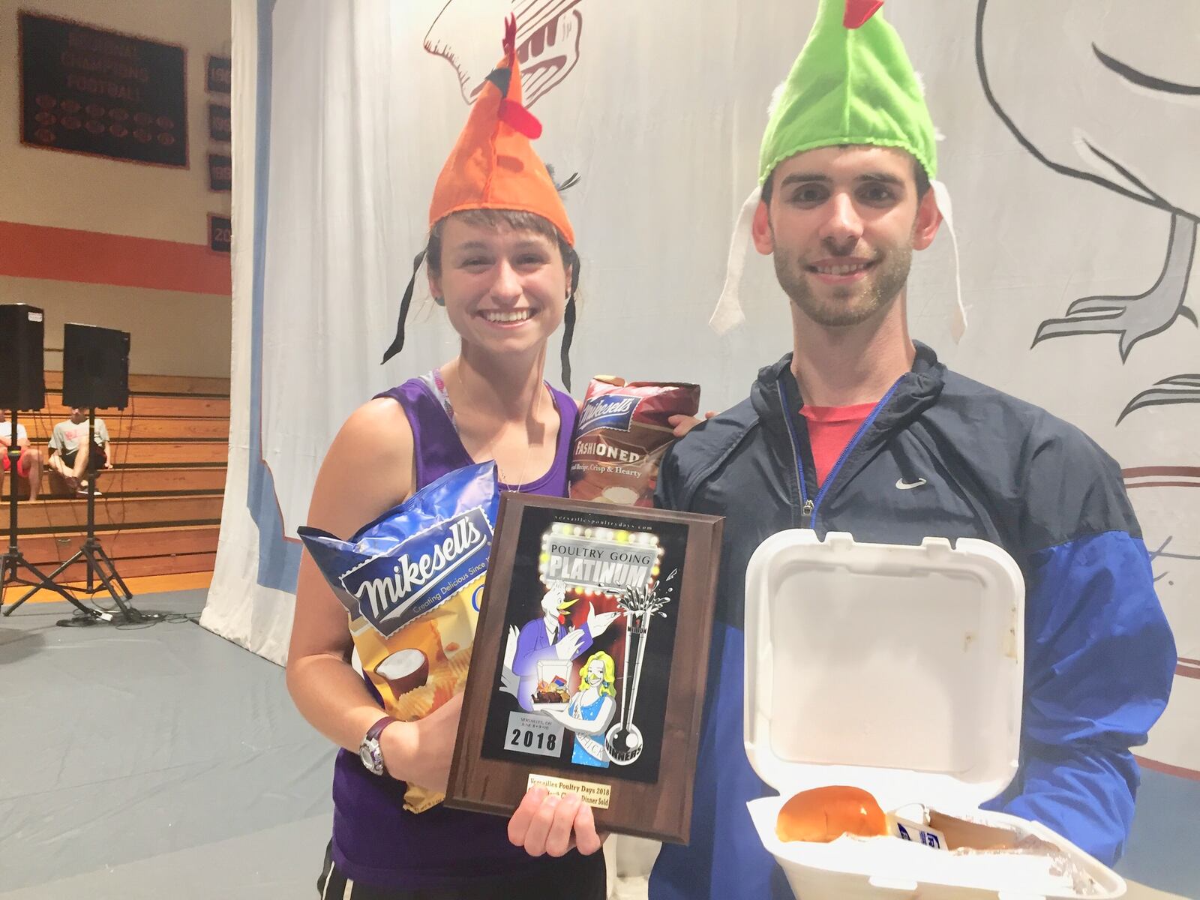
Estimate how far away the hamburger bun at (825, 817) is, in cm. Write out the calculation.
Opposite edges: (776, 828), (886, 814)
Real size: about 8.5 cm
Apparent size = sqrt((886 - 776)^2 + (828 - 814)^2) = 111 px
Focal length: about 770 px
Depth = focal length * real size / apparent size = 770 * 8.5 / 111 = 59.0 cm
